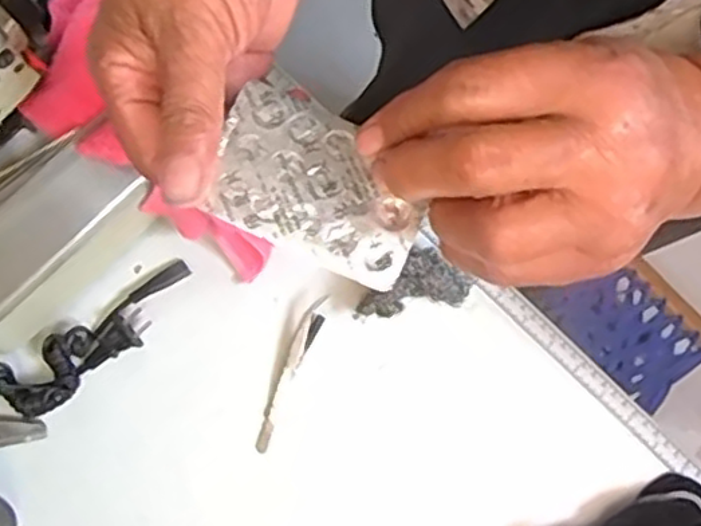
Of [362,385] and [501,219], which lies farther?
[362,385]

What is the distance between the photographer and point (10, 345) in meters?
0.564

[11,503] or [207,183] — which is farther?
[11,503]

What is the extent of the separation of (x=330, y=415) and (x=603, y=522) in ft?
0.659

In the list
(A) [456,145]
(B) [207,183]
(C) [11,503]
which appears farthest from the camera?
(C) [11,503]

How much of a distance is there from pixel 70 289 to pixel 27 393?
78mm

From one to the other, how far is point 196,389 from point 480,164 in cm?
38.0

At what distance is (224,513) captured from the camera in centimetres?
57.0

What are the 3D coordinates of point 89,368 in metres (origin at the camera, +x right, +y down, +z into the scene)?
(-0.186, 0.075, 0.571)

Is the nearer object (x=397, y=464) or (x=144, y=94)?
(x=144, y=94)

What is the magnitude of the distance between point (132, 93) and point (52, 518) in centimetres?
36.6

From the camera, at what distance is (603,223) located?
278mm

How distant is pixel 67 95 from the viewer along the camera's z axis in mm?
491

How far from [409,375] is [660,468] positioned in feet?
0.608

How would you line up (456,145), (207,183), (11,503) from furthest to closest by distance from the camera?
1. (11,503)
2. (207,183)
3. (456,145)

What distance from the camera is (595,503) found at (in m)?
0.575

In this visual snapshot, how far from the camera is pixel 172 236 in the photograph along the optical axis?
0.590 m

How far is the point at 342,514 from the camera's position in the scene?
0.579m

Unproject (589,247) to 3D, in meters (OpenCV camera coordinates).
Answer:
(0.081, -0.005, 0.282)

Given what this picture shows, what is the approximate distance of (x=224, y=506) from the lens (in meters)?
0.570

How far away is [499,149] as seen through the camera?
0.851ft

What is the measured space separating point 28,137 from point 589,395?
425 millimetres

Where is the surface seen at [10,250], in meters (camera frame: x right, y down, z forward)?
(-0.207, -0.008, 0.485)
